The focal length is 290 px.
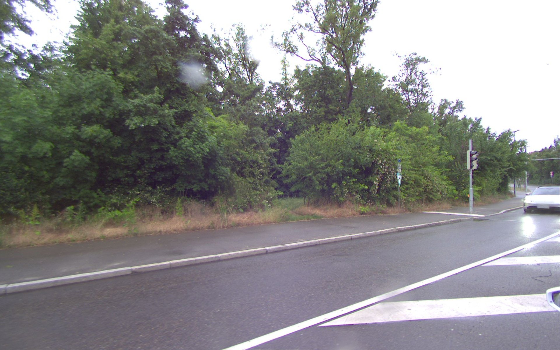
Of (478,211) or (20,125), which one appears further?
(478,211)

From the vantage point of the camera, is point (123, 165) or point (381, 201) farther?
point (381, 201)

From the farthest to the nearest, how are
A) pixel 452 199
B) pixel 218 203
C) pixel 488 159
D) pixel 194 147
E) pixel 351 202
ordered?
pixel 488 159 → pixel 452 199 → pixel 351 202 → pixel 218 203 → pixel 194 147

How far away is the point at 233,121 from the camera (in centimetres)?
1152

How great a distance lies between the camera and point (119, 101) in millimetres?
9730

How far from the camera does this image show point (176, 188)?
12311 mm

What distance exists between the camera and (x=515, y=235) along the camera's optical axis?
26.7ft

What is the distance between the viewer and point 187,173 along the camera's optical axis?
38.0ft

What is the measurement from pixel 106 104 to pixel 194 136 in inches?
119

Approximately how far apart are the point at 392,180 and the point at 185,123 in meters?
10.5

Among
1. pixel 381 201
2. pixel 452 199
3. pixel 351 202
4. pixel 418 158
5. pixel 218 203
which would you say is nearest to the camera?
pixel 218 203

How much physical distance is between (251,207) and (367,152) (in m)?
6.69

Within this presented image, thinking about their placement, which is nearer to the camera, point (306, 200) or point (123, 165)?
point (123, 165)

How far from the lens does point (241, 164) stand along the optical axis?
13.2 meters

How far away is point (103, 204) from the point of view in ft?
34.2

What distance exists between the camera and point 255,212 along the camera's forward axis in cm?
1201

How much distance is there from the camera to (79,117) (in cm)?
986

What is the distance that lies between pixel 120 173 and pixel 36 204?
2.59 metres

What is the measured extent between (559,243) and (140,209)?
1289 cm

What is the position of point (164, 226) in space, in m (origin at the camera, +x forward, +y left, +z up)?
(9.65, 3.95, -1.60)

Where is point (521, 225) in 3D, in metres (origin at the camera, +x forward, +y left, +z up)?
(9.98, -8.33, -1.61)

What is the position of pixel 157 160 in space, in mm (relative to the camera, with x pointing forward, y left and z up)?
(10939, 4746, 598)

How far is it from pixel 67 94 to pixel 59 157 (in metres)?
2.05
